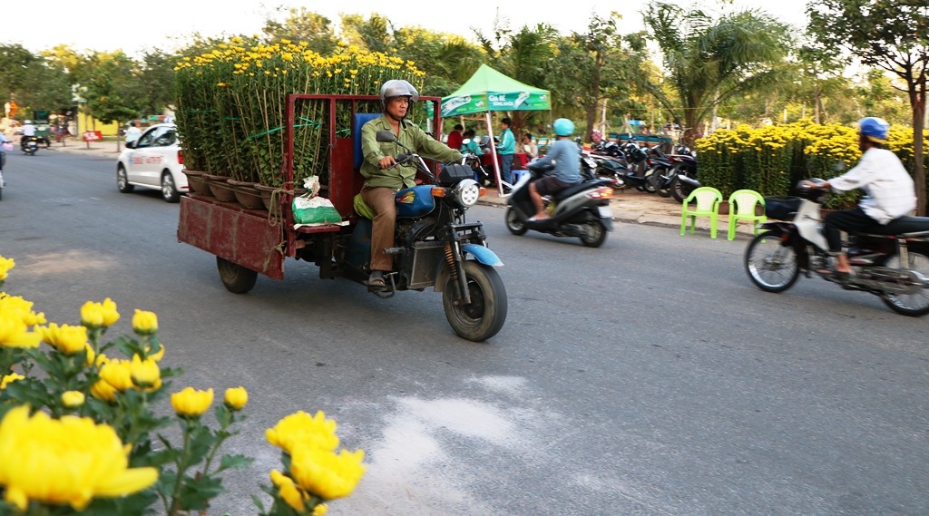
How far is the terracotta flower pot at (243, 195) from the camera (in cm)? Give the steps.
Opposite edges: (227, 180), (263, 208)
Real size ≈ 38.5 cm
Size in the image = √((263 − 227)² + (208 − 180)²) = 46 px
Focal length ≈ 810 px
Distance from the camera = focal length × real size ÷ size in the image = 810 × 38.5 ÷ 46 = 677.9 cm
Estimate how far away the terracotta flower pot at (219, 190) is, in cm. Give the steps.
Opposite edges: (206, 175), (236, 201)
Real size ≈ 35.0 cm
Size in the image = √((236 − 206)² + (201 − 175)²) = 40 px
Distance from the camera = focal length × real size ÷ size in the image = 810 × 35.0 ÷ 40 = 708.8 cm
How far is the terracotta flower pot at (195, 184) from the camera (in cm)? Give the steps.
Opposite edges: (183, 170), (212, 196)
Real size ≈ 36.8 cm
Size in the image = √((212 − 183)² + (196 − 170)²) = 39 px
Distance from the camera = focal length × real size ÷ size in the image = 810 × 36.8 ÷ 39 = 764.3 cm
